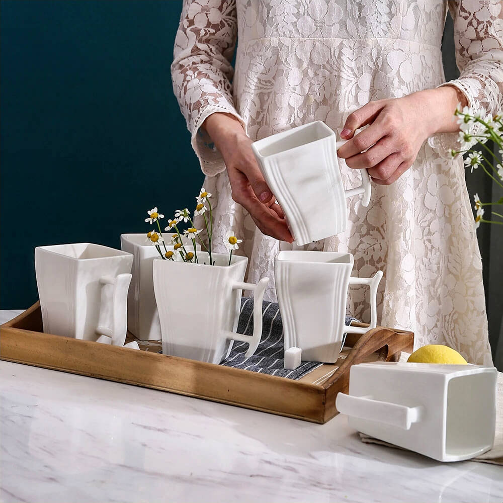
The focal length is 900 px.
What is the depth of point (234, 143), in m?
1.12
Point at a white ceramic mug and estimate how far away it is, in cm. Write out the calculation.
Position in the image: (424, 407)
Edge pixels: (338, 393), (495, 417)
Apparent size = √((495 − 338)² + (417 − 393)²) = 159 px
Physical size ≈ 14.5 cm
Distance from the camera = focal length × physical size / apparent size = 900 × 14.5 / 159 = 82.1 cm
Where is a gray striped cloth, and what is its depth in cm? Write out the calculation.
Position in the image: (266, 344)
Edge pixels: (238, 325), (310, 371)
Apparent size = √((310 − 238)² + (371 − 325)²) = 85 px
Physical size ≈ 9.8 cm
Distance from the camera = focal length × physical size / apparent size = 900 × 9.8 / 85 = 103.8 cm
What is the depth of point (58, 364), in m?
1.00
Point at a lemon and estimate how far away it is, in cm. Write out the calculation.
Position in the image: (436, 355)
Edge pixels: (411, 354), (466, 360)
Apparent size = √((466 − 411)² + (360 − 354)²) = 55 px
Physical size ≈ 5.7 cm
Distance from the camera = focal length × physical size / apparent size = 900 × 5.7 / 55 = 93.3 cm
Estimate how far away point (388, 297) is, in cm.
121.2
